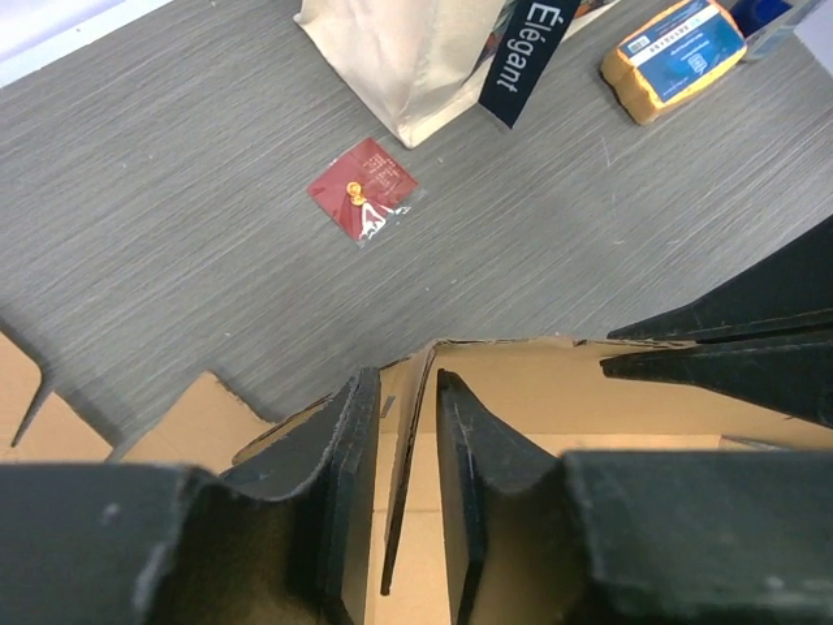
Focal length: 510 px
[request] To slide the small red packet located at (x=362, y=189) until it touches the yellow sponge, which way, right or left, must the small red packet located at (x=362, y=189) be pushed as seen in the image?
[reply] right
[request] If you numbered the yellow sponge and the small red packet located at (x=362, y=189) from left to right, which would get number 1: the yellow sponge or the small red packet located at (x=362, y=189)?
[reply] the small red packet
